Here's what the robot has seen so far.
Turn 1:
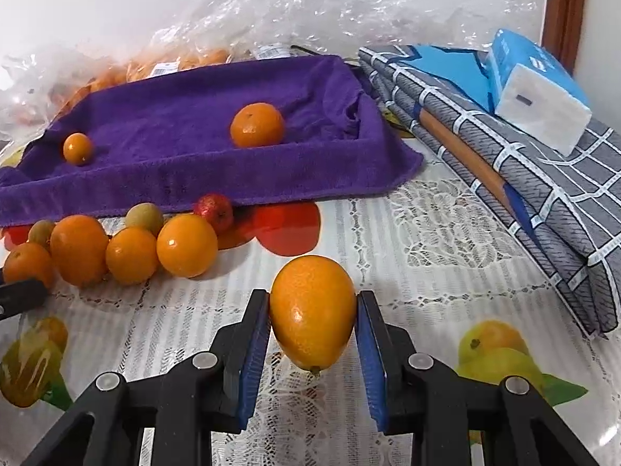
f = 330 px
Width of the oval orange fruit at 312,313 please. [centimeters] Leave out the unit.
2.8
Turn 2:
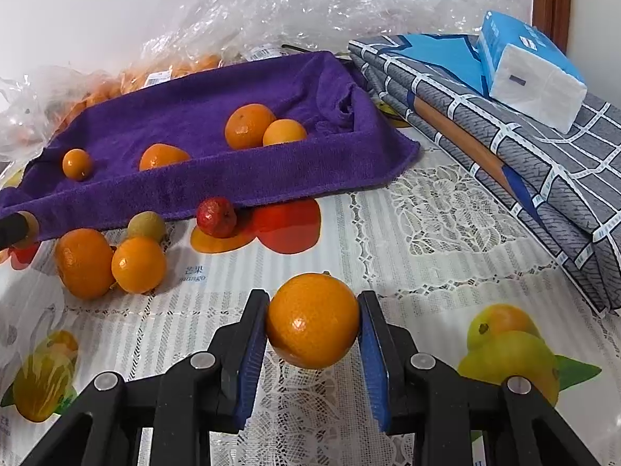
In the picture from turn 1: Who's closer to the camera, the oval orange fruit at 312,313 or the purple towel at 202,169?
oval orange fruit
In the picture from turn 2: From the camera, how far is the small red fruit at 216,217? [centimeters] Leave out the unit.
18.5
